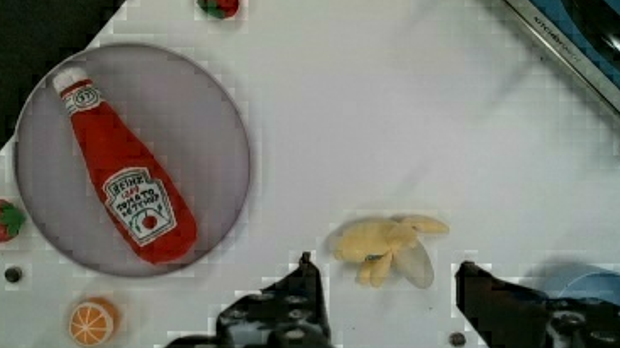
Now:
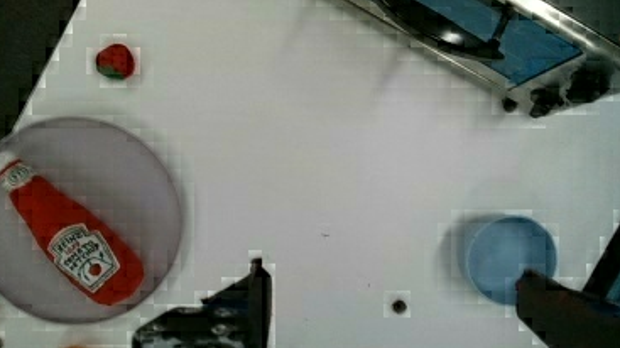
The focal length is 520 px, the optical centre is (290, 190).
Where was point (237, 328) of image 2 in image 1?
on the gripper
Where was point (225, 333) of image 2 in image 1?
on the gripper
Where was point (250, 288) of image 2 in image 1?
on the gripper
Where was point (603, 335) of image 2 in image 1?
on the gripper
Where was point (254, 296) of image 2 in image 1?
on the gripper
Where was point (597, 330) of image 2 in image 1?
on the gripper
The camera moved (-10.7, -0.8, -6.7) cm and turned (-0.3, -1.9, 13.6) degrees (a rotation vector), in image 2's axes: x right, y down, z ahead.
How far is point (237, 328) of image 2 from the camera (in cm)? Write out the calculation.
Same point in image 1: it moves with the camera, so can't triangulate
Depth ≈ 11.5 cm
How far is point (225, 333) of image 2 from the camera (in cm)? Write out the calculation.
Same point in image 1: it moves with the camera, so can't triangulate
Depth ≈ 11.3 cm
